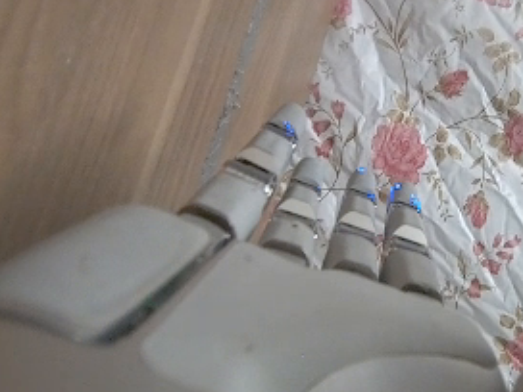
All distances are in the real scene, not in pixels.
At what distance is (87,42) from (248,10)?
151 millimetres

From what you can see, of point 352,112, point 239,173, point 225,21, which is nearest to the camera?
point 239,173

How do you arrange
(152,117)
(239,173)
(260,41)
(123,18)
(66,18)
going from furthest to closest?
(260,41)
(152,117)
(123,18)
(66,18)
(239,173)

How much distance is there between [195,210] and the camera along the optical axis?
0.344ft

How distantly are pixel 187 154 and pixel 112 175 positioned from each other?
0.228 ft

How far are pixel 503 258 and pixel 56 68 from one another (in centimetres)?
51.8

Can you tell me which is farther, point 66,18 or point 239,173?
point 66,18

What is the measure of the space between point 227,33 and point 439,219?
0.37 m

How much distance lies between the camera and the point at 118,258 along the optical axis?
7.6cm

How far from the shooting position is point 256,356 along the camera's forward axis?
6.6cm

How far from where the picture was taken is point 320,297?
0.07 metres

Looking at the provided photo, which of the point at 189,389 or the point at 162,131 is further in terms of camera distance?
the point at 162,131

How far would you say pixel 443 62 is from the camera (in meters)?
0.53

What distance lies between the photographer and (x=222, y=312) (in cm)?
7.0

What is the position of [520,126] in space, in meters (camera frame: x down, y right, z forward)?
(-0.087, 0.342, 0.506)

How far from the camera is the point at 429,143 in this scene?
54.2cm

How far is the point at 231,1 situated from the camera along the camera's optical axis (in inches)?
11.07

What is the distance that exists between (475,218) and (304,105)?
0.27m

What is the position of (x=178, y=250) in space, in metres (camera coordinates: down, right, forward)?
(0.008, -0.012, 0.080)

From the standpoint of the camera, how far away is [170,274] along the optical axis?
7.6cm

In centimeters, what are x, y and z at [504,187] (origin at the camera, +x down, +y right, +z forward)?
(-0.9, 32.1, 51.5)

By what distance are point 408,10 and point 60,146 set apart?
1.610 ft

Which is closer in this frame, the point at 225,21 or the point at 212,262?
the point at 212,262
